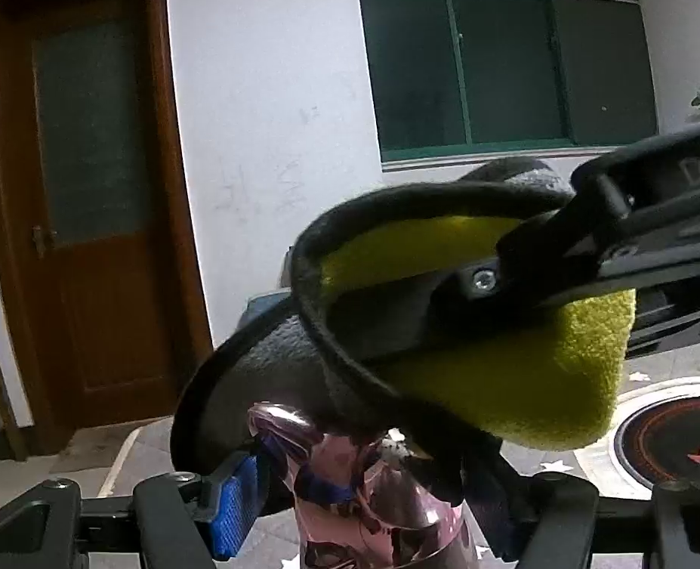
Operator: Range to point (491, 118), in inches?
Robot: 123.5 inches
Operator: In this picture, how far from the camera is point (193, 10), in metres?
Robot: 2.138 metres
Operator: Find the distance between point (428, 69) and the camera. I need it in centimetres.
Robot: 304.2 centimetres
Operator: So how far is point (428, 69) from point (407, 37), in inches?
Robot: 8.8 inches
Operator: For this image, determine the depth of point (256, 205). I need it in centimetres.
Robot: 231.3 centimetres
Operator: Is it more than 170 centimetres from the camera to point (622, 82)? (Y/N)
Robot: Y
